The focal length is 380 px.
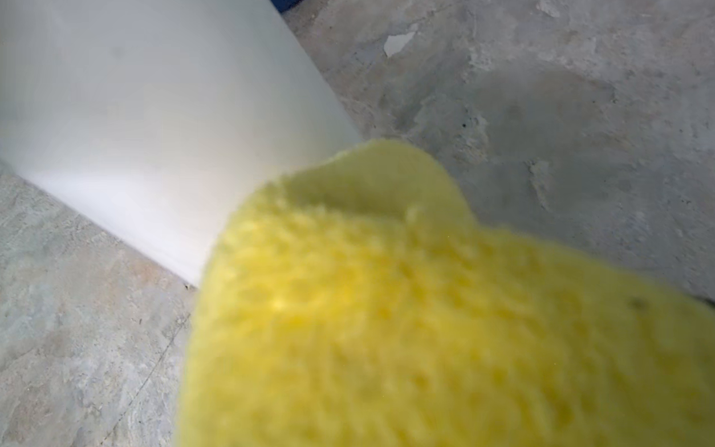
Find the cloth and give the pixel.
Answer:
[461, 369]

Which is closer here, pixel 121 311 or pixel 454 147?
pixel 454 147

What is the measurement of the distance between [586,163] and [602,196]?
0.017 m

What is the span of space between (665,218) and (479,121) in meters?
0.091

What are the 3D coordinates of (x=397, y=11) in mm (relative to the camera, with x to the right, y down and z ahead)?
(26, -133, 254)

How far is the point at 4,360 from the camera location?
330mm

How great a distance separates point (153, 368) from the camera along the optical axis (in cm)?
25.8

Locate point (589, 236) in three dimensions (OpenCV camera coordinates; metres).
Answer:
(0.102, 0.005, 0.177)

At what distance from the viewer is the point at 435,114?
223 millimetres

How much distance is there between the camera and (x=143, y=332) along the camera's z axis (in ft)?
0.887

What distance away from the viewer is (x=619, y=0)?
0.199m

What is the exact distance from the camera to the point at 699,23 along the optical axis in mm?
182

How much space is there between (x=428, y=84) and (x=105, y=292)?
286 millimetres

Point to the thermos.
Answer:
[105, 70]

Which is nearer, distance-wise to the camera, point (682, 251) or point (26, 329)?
point (682, 251)

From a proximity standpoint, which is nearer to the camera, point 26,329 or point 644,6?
point 644,6

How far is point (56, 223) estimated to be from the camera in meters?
0.355

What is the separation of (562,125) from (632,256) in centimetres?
6.5

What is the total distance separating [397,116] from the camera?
23.3 centimetres
